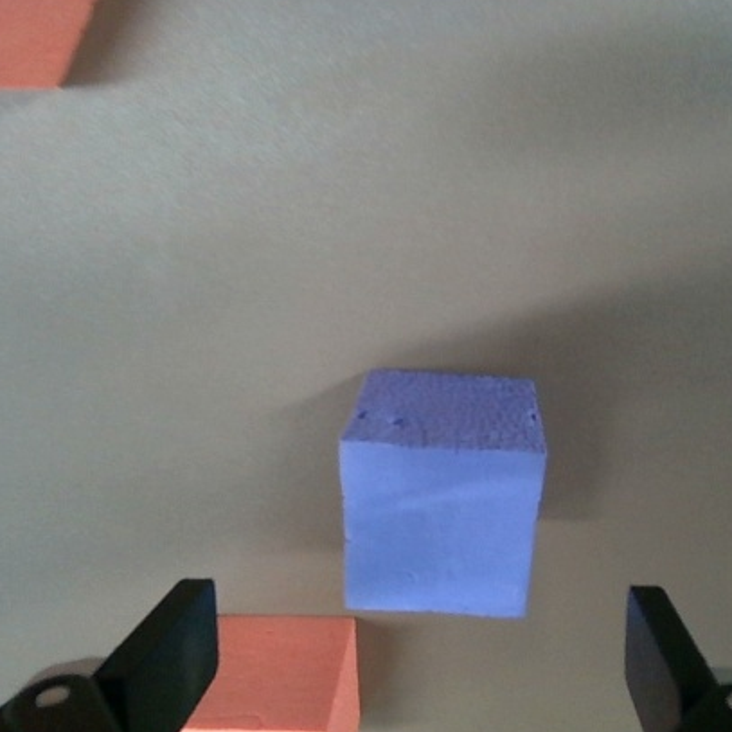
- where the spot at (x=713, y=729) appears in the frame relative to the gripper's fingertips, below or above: below
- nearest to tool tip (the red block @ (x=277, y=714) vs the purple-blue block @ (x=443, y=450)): purple-blue block
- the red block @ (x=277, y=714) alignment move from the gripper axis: left 0.059 m, down 0.077 m
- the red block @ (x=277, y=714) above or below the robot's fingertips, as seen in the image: below
